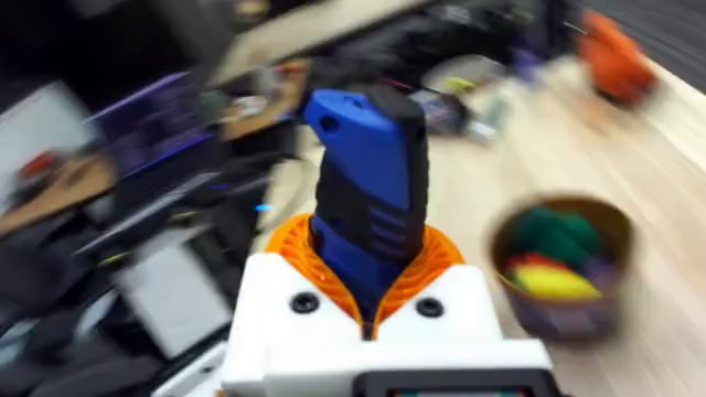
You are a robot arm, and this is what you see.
camera range to the spot at (91, 19)	1.662 metres
farther of the spot at (0, 189) and the spot at (542, 171)	the spot at (0, 189)
nearer the camera, the spot at (300, 31) or the spot at (151, 263)	the spot at (151, 263)
the spot at (337, 100) camera depth	0.151 metres
the spot at (542, 171) → the spot at (300, 31) length	2.089 metres
